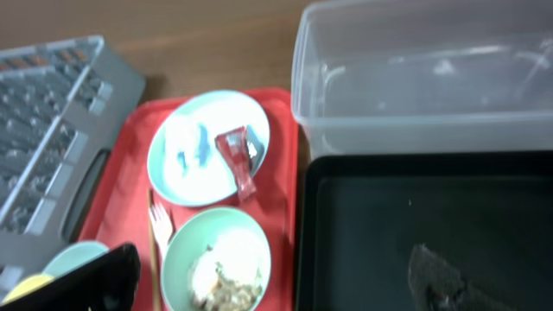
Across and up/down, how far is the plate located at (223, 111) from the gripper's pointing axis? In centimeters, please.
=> 8.0 centimeters left / 4.7 centimeters down
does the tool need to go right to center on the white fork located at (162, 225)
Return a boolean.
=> false
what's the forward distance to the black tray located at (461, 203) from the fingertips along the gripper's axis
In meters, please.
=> 0.177 meters
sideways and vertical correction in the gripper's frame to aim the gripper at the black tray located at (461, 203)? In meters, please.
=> 0.199 meters right / 0.098 meters down
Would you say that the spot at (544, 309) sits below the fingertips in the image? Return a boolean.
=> true
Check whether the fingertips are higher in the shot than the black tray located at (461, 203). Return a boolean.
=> false
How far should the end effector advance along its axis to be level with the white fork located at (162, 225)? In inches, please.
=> 8.8 inches
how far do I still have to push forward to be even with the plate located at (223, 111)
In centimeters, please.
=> 34.7 centimeters
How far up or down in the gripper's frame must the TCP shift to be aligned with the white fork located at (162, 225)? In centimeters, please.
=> 16.6 centimeters down
